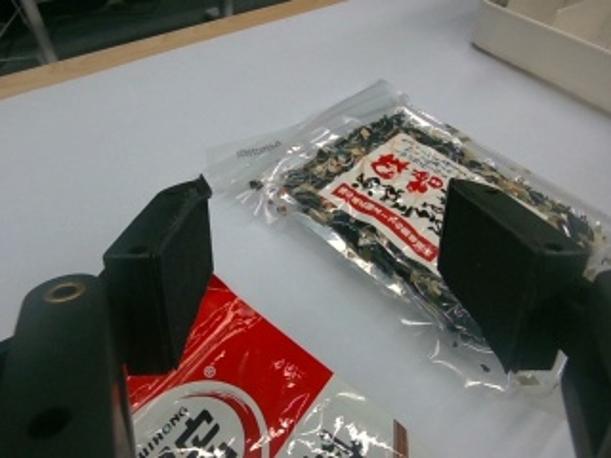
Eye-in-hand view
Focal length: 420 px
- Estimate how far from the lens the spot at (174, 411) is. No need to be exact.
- I'd say 189 millimeters.
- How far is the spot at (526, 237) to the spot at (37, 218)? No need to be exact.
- Straight line: 279 millimeters.
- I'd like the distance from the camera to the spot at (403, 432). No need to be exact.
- That's 192 millimeters.
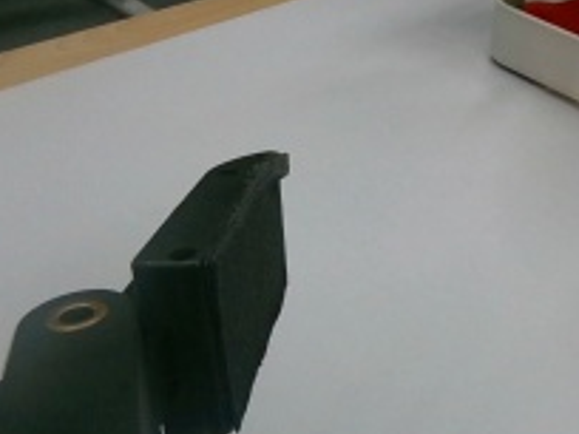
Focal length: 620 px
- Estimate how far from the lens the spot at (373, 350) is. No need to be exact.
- I'd say 260 millimeters.
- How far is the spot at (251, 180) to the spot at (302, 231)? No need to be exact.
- Straight line: 215 millimeters.
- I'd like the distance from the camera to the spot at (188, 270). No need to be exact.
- That's 78 millimeters.
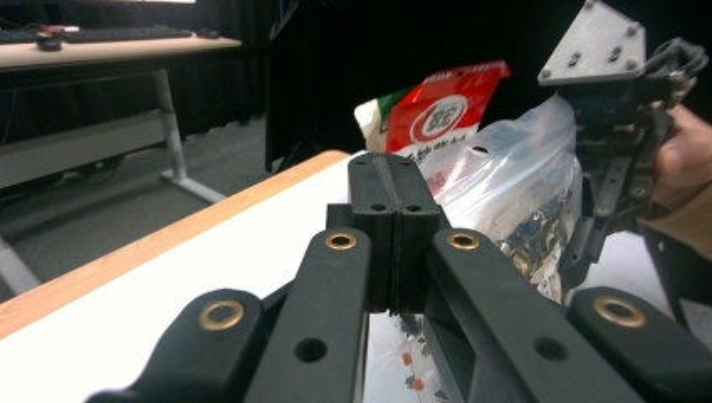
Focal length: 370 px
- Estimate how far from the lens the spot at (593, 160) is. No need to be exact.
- I'd say 248 millimeters.
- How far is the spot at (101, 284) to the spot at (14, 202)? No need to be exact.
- Straight line: 1853 millimeters.
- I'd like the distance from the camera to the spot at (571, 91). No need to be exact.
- That's 243 millimeters.
